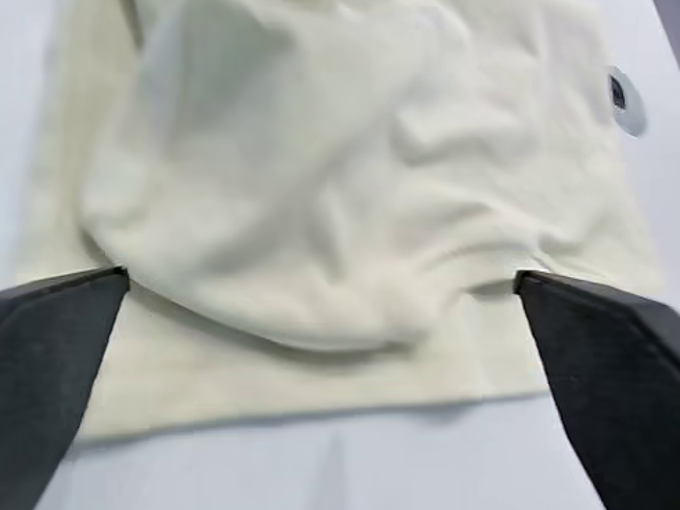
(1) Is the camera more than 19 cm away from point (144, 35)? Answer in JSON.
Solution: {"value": false}
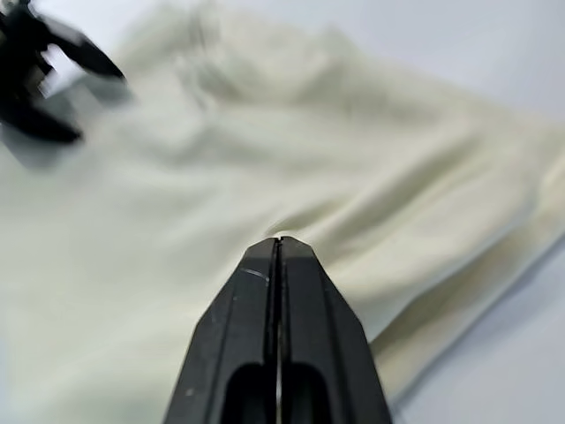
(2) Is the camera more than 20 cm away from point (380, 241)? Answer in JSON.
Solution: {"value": false}
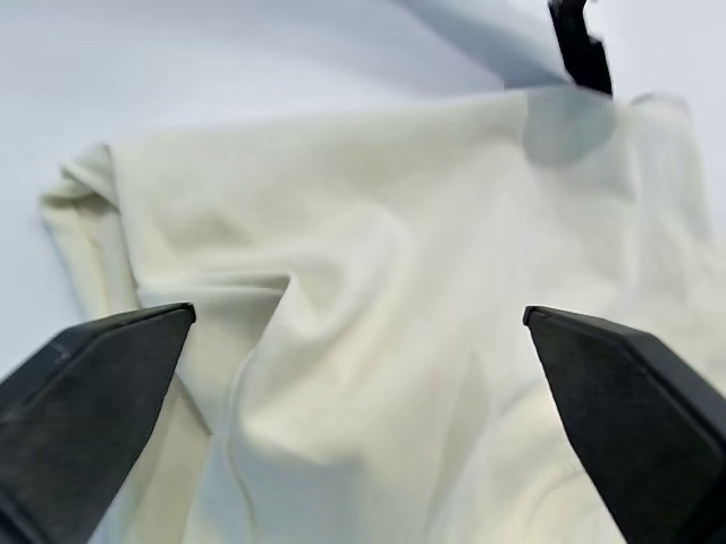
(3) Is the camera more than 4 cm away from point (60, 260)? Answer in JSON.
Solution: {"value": true}
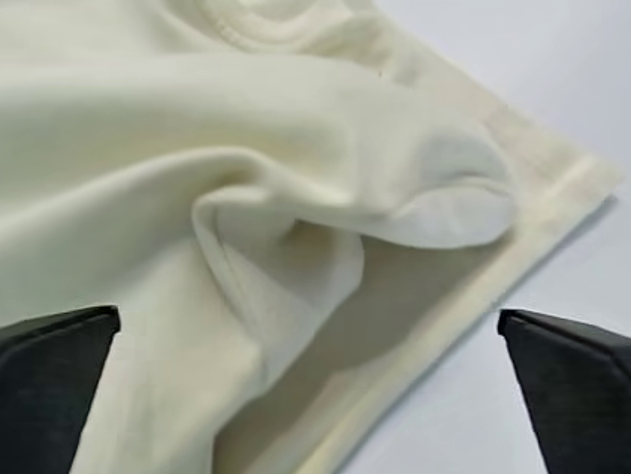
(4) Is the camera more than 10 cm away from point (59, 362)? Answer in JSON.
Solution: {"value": false}
